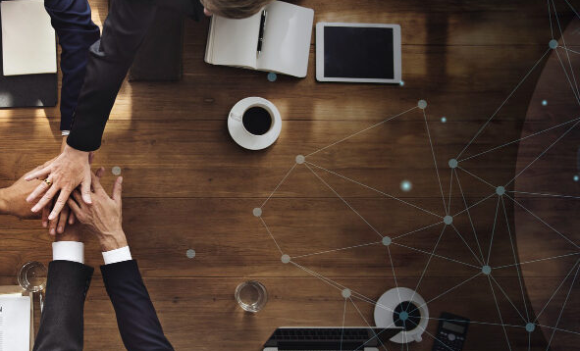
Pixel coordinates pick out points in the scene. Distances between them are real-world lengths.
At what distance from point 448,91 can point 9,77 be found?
1.28m

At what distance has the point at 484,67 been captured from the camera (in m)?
1.54

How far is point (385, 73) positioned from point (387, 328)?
2.41ft

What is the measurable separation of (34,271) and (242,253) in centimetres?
59

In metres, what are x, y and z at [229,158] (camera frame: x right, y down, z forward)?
(-0.18, -0.05, 1.48)

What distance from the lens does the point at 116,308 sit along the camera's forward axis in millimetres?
1304

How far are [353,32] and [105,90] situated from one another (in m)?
0.72

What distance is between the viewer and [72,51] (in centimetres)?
140

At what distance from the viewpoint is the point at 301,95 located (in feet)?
4.95

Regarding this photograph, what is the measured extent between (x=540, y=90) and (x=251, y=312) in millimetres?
1052

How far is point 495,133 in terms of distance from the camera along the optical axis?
153 centimetres

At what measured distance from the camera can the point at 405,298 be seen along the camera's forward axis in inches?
57.3

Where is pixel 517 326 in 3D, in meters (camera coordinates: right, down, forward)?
(0.65, 0.43, 1.46)

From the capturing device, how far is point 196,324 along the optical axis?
143 cm

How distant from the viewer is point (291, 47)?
149cm

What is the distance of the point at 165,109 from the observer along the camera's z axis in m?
1.48

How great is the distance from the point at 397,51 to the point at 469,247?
0.61 metres

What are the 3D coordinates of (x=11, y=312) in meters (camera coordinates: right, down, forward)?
(-0.78, 0.38, 1.37)
